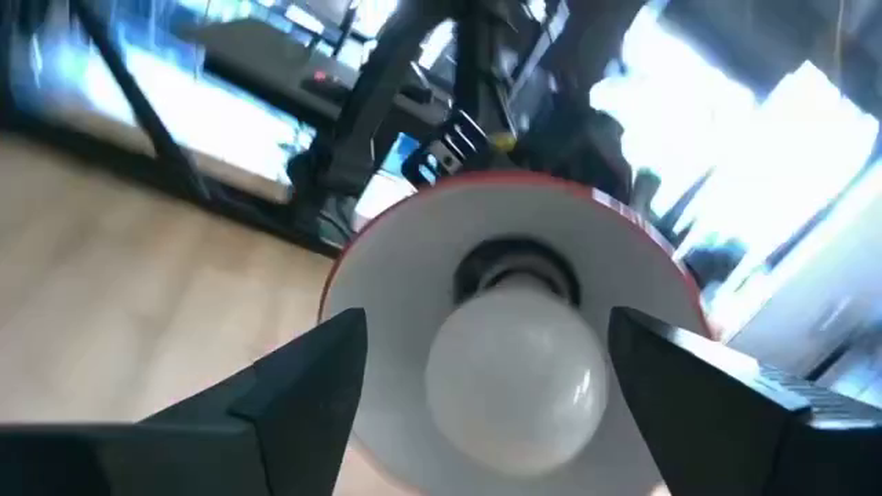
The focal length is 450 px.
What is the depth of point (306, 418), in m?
0.07
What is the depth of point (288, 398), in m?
0.07
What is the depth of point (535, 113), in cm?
35.8
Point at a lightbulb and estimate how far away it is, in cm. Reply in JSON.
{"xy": [516, 369], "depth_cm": 13.0}
